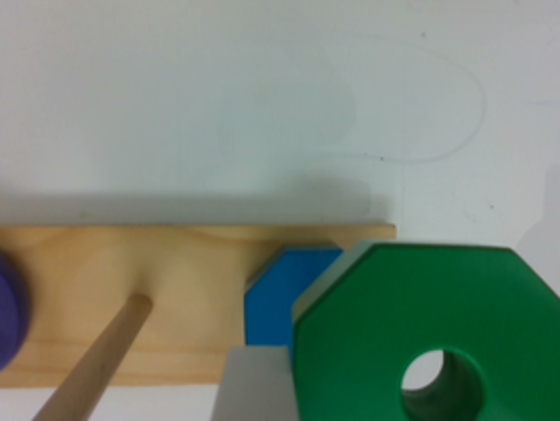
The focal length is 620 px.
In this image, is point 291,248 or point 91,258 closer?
point 291,248

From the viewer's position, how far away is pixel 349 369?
10.9 cm

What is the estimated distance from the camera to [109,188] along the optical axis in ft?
1.116

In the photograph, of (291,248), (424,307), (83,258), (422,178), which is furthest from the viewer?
(422,178)

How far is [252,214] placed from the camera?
0.346 m

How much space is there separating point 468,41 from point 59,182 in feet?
0.779

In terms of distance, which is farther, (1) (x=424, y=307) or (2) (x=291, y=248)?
(2) (x=291, y=248)

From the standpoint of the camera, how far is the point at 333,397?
10.9 cm

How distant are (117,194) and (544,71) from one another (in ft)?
0.809

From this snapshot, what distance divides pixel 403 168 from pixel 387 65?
0.058m

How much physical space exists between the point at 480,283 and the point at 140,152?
26.0 centimetres

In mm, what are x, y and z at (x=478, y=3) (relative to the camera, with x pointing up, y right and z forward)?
(114, 109, 341)

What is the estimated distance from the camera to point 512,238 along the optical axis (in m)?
0.355

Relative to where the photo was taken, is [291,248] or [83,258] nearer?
[291,248]

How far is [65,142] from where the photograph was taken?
1.104 ft

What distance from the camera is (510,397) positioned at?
11.0 cm

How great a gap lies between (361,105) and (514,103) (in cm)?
8.6

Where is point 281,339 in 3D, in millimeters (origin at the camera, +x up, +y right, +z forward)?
(-63, 0, 305)

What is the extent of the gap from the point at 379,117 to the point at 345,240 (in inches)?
2.84

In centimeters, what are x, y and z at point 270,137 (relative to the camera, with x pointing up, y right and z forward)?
(4.0, -0.5, 34.2)

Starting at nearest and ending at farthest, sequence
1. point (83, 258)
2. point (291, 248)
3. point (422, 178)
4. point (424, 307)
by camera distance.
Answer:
point (424, 307) < point (291, 248) < point (83, 258) < point (422, 178)

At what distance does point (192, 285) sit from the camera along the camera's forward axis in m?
0.329

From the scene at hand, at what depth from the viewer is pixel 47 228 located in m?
0.322
